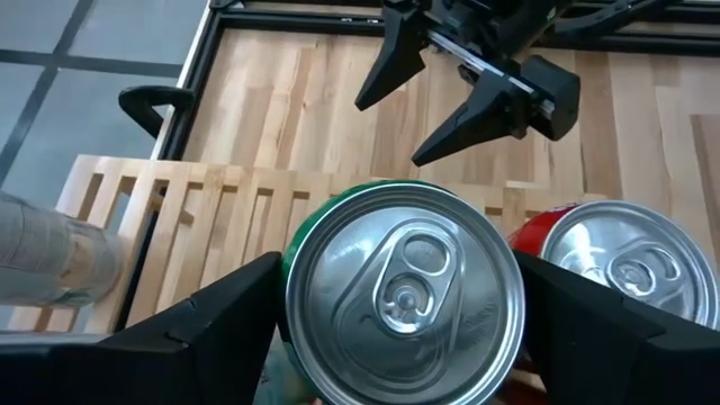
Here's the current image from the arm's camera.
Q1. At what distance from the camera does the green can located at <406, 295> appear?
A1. ~0.088 m

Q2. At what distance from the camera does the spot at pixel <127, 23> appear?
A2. ~1.710 m

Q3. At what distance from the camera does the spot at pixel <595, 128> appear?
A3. ~0.449 m

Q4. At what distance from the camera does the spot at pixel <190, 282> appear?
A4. ~0.241 m

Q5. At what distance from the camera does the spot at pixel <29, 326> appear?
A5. ~0.235 m

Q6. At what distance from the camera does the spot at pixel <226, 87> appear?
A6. ~0.502 m

